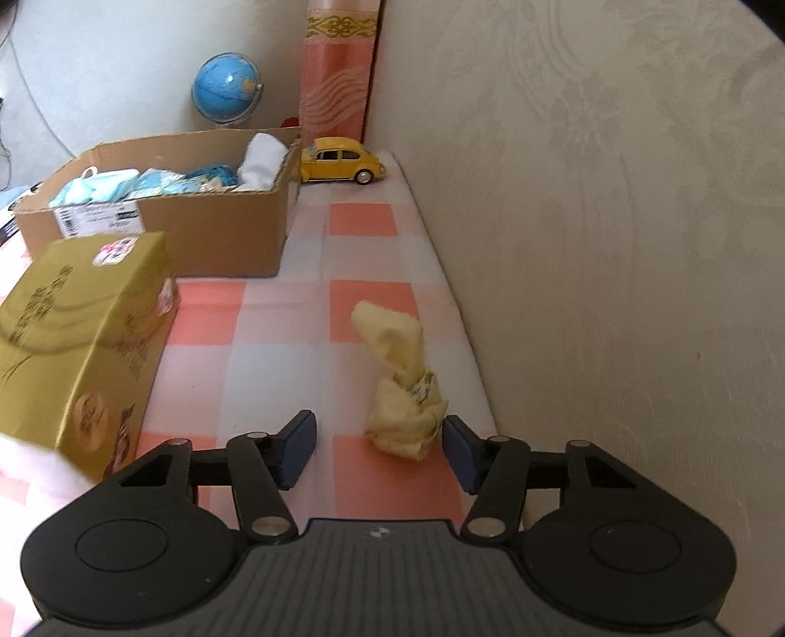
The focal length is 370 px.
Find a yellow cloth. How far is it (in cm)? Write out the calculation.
Pixel: (410, 407)
Endpoints: (392, 310), (411, 458)
Size in pixels = √((411 - 392)² + (458 - 310)²) = 149 px
Physical size ≈ 6.7 cm
Distance = focal length · physical size / size in pixels = 370 · 6.7 / 149 = 16.6 cm
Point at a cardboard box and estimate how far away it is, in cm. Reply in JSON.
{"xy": [216, 233], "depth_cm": 20.3}
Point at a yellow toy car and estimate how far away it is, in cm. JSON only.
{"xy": [331, 158], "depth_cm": 33.5}
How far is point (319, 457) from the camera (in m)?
0.157
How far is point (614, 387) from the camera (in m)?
0.106
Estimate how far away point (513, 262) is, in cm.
17.5
